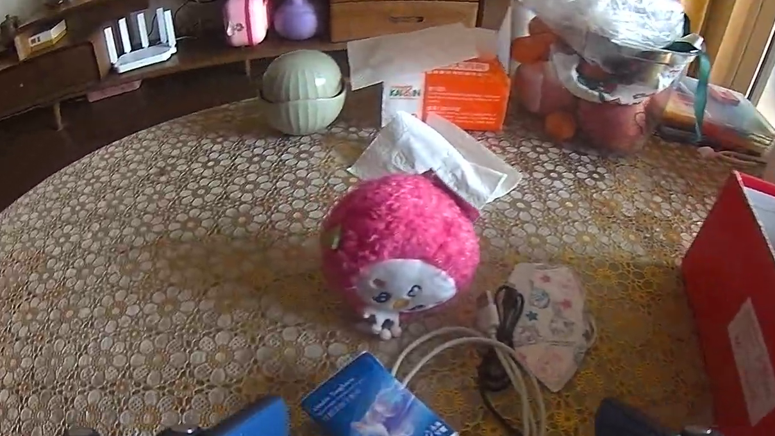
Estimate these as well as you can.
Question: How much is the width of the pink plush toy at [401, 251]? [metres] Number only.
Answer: 0.097

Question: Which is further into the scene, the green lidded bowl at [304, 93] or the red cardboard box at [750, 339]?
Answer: green lidded bowl

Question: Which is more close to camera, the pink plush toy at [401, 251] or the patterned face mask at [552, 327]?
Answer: pink plush toy

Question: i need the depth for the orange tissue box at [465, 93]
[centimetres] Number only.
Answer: 45.9

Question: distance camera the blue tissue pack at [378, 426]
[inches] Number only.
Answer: 9.6

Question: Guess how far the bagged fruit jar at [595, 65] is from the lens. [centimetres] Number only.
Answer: 44.4

